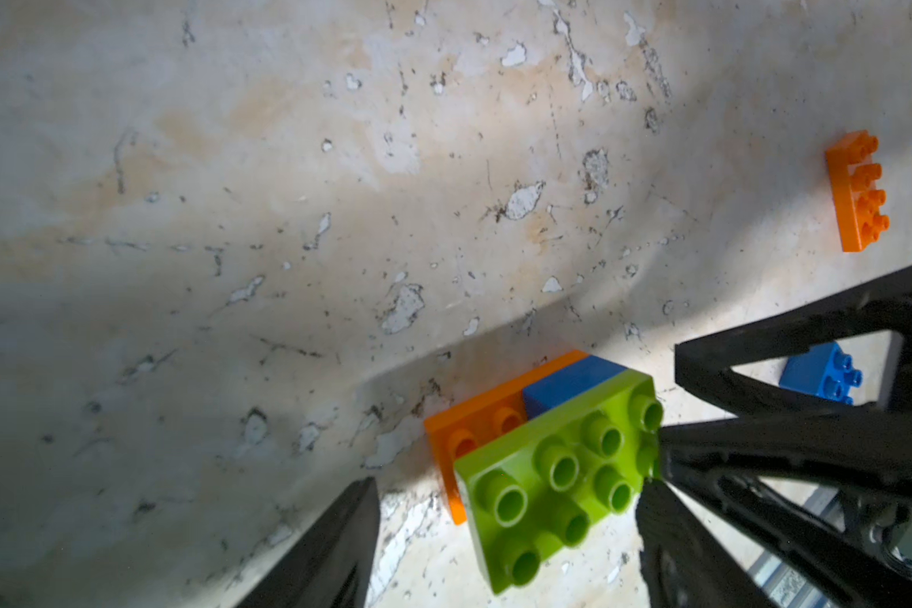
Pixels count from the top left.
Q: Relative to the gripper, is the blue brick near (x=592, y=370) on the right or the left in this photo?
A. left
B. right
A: B. right
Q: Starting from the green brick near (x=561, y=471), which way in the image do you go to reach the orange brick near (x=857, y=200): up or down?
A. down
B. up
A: B. up
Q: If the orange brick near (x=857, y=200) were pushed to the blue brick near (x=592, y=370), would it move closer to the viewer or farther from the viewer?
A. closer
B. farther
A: A. closer
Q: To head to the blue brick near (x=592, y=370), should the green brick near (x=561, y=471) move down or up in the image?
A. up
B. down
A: A. up
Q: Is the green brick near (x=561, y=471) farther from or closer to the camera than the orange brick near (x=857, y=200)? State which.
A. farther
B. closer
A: B. closer
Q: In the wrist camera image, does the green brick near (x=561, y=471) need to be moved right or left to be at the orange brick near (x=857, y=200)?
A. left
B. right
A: B. right
